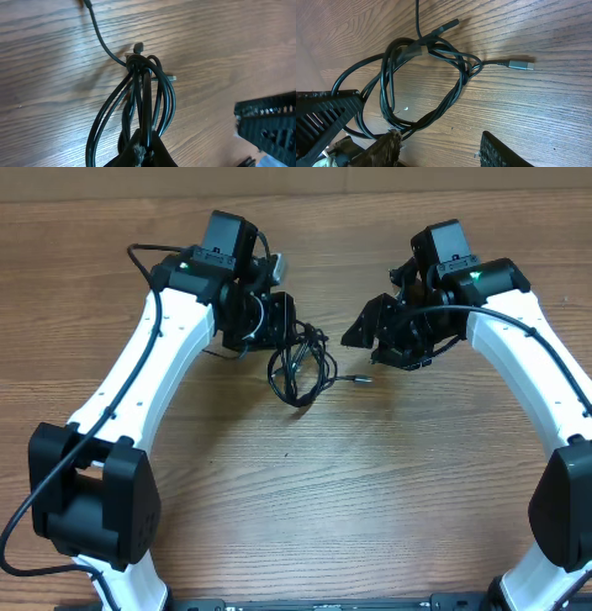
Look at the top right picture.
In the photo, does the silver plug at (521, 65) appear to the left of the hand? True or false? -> false
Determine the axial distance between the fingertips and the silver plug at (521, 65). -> 10.5 centimetres
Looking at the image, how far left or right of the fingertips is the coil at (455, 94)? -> 1.9 centimetres right
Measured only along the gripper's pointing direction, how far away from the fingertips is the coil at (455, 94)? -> 13.5 centimetres
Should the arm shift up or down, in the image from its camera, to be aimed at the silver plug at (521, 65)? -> up
